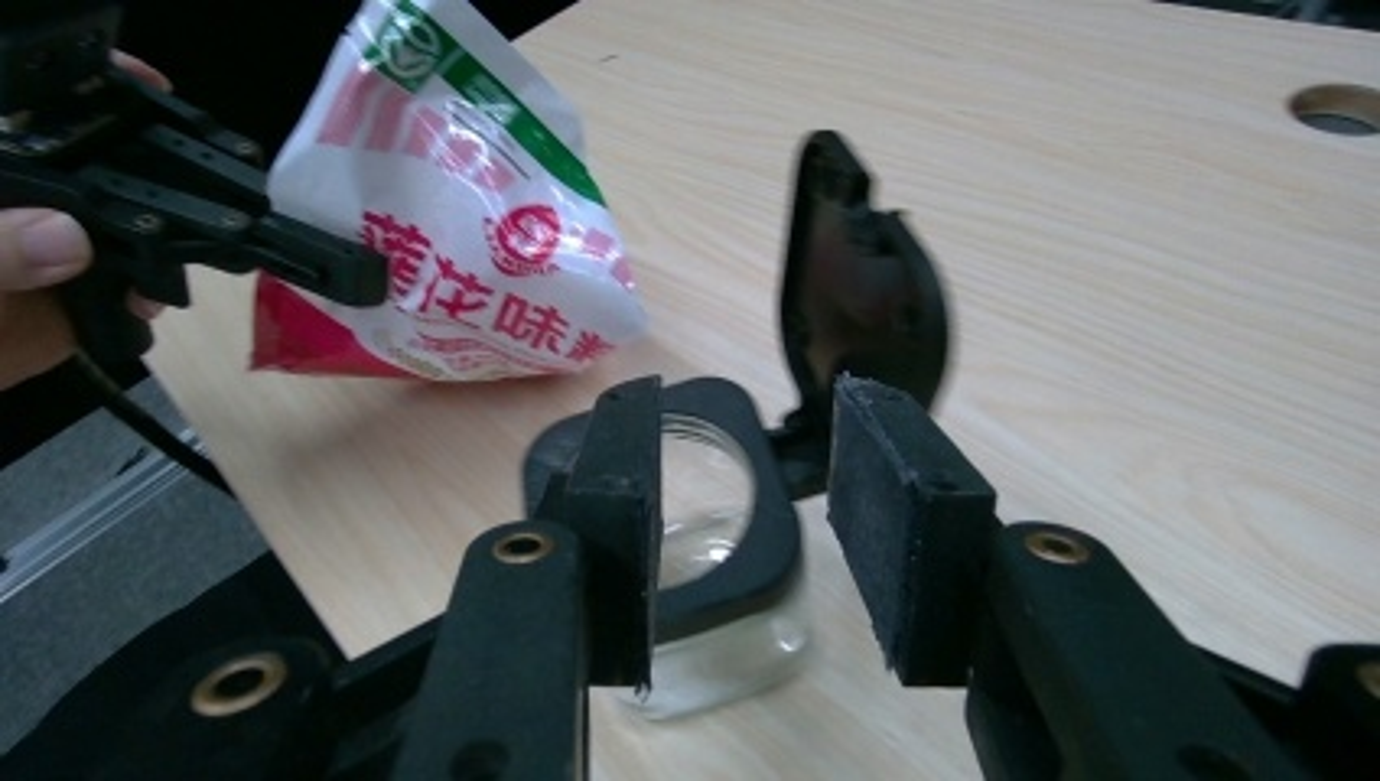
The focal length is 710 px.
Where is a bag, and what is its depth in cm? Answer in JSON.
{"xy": [427, 167], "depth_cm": 22.6}
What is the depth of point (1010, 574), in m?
0.068
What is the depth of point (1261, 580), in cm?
23.3
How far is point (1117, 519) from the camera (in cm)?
25.4
